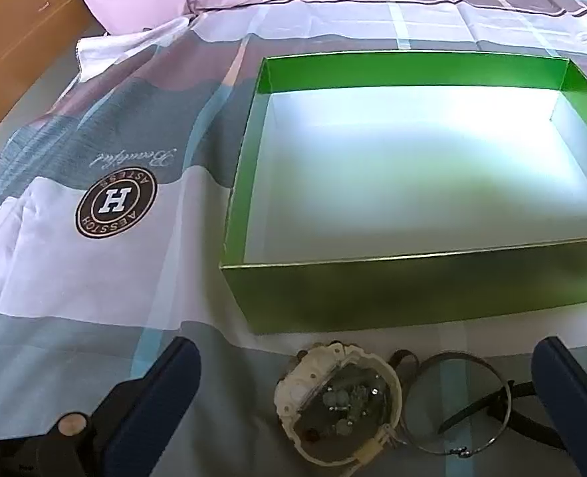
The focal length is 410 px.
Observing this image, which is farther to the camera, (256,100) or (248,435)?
(256,100)

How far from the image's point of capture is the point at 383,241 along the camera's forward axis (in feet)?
0.878

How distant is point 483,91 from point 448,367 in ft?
0.788

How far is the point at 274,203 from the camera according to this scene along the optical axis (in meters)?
0.300

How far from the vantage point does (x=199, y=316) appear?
8.96 inches

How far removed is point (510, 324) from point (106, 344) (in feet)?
0.844

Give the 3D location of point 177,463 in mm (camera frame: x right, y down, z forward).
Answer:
(-68, 122, 194)

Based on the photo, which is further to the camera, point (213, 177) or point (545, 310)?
point (213, 177)

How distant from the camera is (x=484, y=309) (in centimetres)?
21.2

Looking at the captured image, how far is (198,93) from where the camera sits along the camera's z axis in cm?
41.7

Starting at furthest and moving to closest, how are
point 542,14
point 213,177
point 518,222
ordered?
1. point 542,14
2. point 213,177
3. point 518,222

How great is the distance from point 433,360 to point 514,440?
0.066 meters

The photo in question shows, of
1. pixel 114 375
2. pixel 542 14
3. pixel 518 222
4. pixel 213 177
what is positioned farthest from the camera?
pixel 542 14

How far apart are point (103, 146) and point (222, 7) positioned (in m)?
0.313

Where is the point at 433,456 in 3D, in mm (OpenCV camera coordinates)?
(67, 113, 180)

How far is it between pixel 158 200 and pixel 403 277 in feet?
0.720

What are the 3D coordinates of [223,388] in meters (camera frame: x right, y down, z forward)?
(-0.039, 0.079, 0.204)

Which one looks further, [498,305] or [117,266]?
[117,266]

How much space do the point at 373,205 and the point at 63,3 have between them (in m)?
0.601

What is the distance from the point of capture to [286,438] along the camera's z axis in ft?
0.647

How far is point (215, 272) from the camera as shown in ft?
0.848

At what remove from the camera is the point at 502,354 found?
8.12 inches

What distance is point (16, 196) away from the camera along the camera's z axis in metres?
0.328
